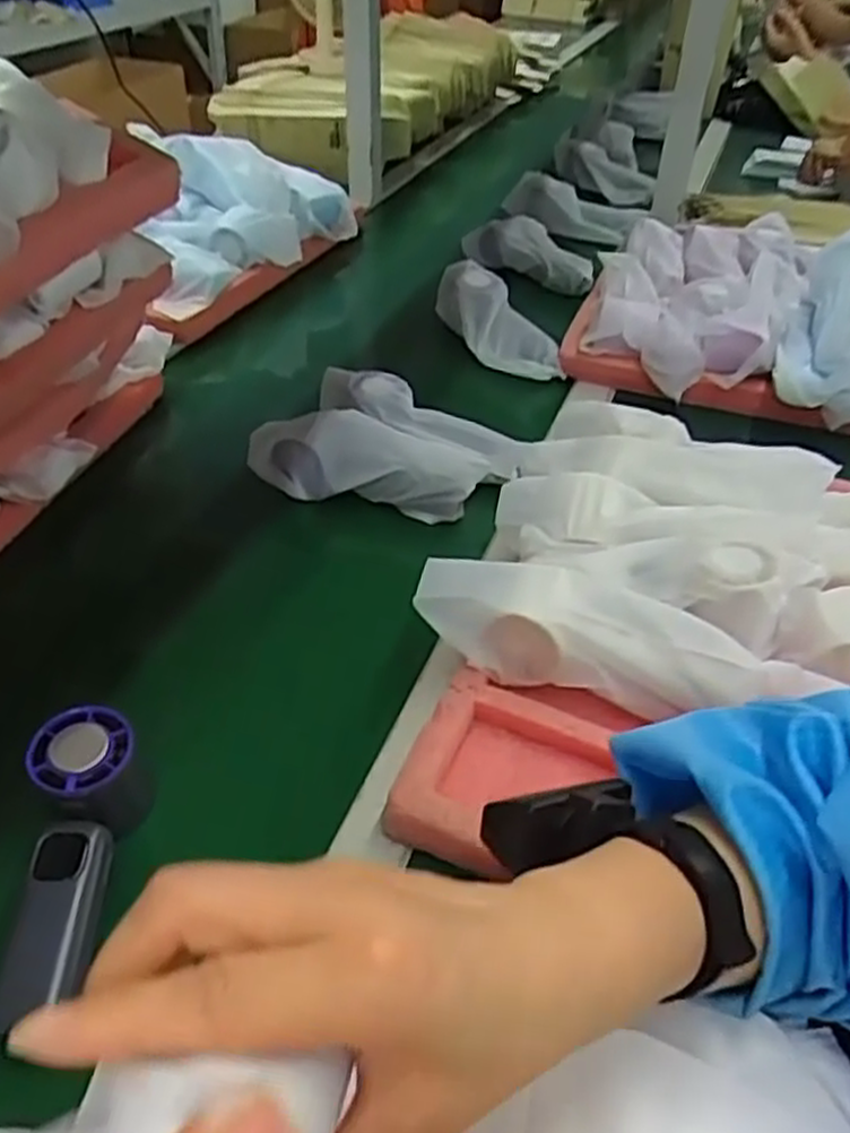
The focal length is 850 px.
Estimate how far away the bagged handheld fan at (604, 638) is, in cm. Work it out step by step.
Endpoints: (413, 598), (756, 684)
Actual size ≈ 21.3 cm
Apparent size = √((756 − 413)² + (684 − 598)²) = 354 px
Distance from the camera = focal length × actual size ÷ apparent size = 850 × 21.3 ÷ 354 = 51.1 cm
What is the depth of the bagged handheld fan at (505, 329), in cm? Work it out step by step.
Endpoints: (446, 268), (548, 381)
Actual size ≈ 15.9 cm
Apparent size = √((548 − 446)² + (381 − 268)²) = 152 px
Distance from the camera = focal length × actual size ÷ apparent size = 850 × 15.9 ÷ 152 = 88.9 cm
